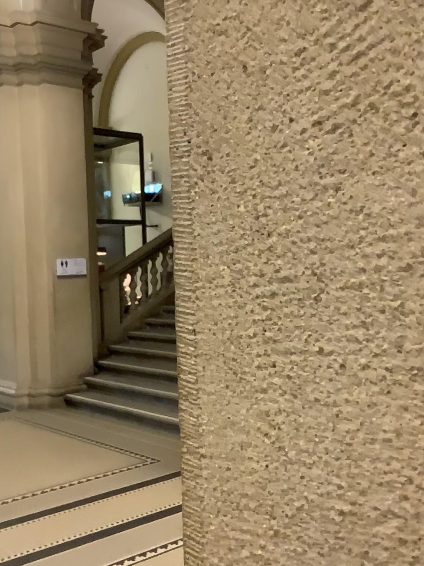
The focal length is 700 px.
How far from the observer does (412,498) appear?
1.05ft

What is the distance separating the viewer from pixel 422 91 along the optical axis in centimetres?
31

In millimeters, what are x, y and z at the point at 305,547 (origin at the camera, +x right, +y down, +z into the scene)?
(49, 140, 371)

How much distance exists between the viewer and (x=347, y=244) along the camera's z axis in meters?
0.34

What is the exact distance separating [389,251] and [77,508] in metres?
4.72

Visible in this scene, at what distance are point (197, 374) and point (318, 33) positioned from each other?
207 mm

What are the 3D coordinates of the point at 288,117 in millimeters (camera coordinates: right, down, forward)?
(40, -86, 365)

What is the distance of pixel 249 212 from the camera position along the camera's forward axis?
389 millimetres

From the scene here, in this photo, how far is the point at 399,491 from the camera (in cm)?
33

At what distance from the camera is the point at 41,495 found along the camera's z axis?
4.92 m

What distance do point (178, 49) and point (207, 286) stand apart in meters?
0.15

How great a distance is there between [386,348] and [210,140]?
0.54ft

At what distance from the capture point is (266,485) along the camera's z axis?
15.3 inches

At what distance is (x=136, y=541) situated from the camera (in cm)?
413

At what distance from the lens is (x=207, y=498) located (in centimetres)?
42

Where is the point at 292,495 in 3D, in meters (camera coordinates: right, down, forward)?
(0.04, 0.11, 0.38)

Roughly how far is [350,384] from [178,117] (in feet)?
0.71
